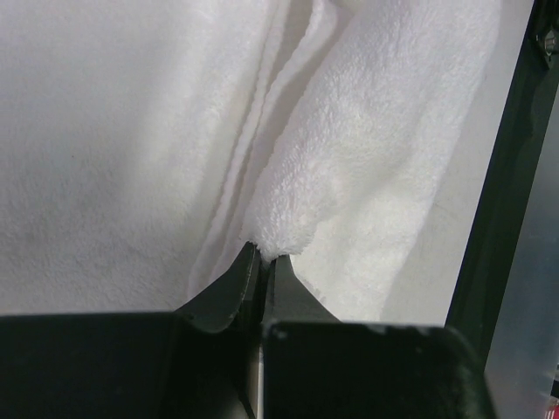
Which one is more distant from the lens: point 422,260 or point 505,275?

point 505,275

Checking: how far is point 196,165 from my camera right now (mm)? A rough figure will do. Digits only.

165

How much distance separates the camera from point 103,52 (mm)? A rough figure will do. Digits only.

135

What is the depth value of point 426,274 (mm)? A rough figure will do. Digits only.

316

